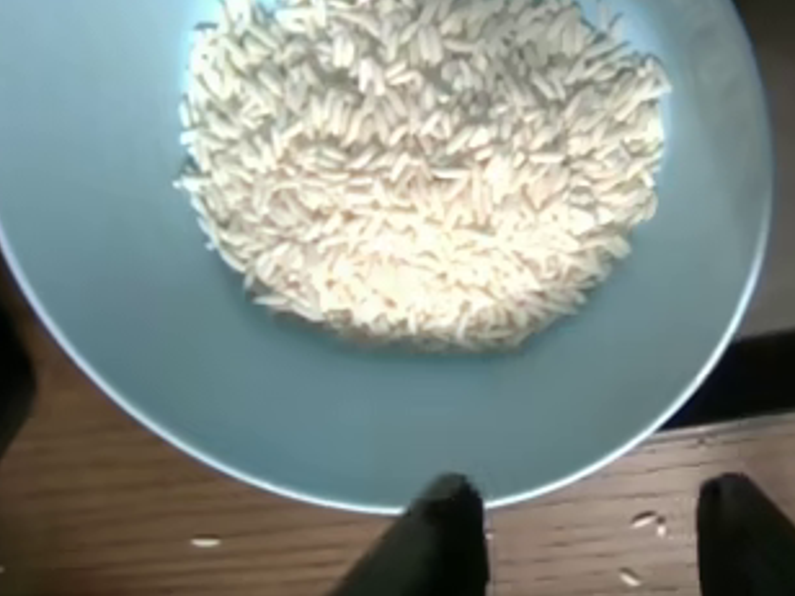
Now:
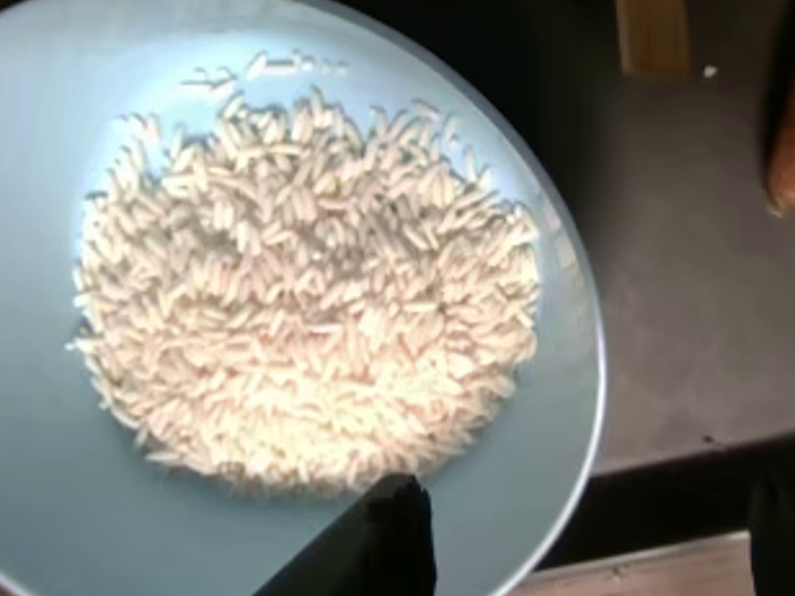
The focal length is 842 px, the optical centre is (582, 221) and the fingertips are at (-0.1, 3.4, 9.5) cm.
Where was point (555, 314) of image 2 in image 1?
[684, 173]
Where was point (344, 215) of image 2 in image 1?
[471, 58]
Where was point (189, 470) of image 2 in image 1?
[296, 316]
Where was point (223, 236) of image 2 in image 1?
[343, 74]
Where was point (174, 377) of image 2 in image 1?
[285, 220]
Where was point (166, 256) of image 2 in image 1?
[281, 93]
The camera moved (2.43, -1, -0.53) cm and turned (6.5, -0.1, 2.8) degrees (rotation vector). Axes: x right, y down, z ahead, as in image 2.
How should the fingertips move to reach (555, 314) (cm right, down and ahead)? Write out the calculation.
Same point in image 1: (684, 173)
Lens distortion: small
With the camera's turn undone = (684, 173) rotated by (-6.5, 0.1, -2.8) degrees = (685, 264)
Shift in x = 685 − 555 = 130 px
Pixels from centre = 685 − 582 = 103 px
Depth = (focal length × move right − pixels from centre × move ahead) ÷ shift = (842 × 2.43 − 103 × (-0.53)) ÷ 130 = (2046.06 − (-54.59)) ÷ 130 = 2100.65 ÷ 130 = 16.2 cm
Right of the camera = (x − centre x) × depth ÷ focal length = (555 − 582) × 16.2 ÷ 842 = -0.5 cm
Down from the camera = (y − centre y) × depth ÷ focal length = (314 − 221) × 16.2 ÷ 842 = 1.8 cm
From the fingertips = (right, down, depth) − fingertips = (-0.5, 1.8, 16.2) − (-0.1, 3.4, 9.5) = (-0.4, -1.6, 6.7) cm
Between the fingers? no
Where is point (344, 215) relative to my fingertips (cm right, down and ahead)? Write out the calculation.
Same point in image 1: (471, 58)
Lens distortion: small
With the camera's turn undone = (471, 58) rotated by (-6.5, 0.1, -2.8) degrees = (469, 161)
Shift in x = 469 − 344 = 125 px
Pixels from centre = 469 − 582 = -113 px
Depth = (focal length × move right − pixels from centre × move ahead) ÷ shift = (842 × 2.43 − (-113) × (-0.53)) ÷ 125 = (2046.06 − 59.89) ÷ 125 = 1986.17 ÷ 125 = 15.9 cm
Right of the camera = (x − centre x) × depth ÷ focal length = (344 − 582) × 15.9 ÷ 842 = -4.5 cm
Down from the camera = (y − centre y) × depth ÷ focal length = (215 − 221) × 15.9 ÷ 842 = -0.1 cm
From the fingertips = (right, down, depth) − fingertips = (-4.5, -0.1, 15.9) − (-0.1, 3.4, 9.5) = (-4.4, -3.5, 6.4) cm
Between the fingers? no
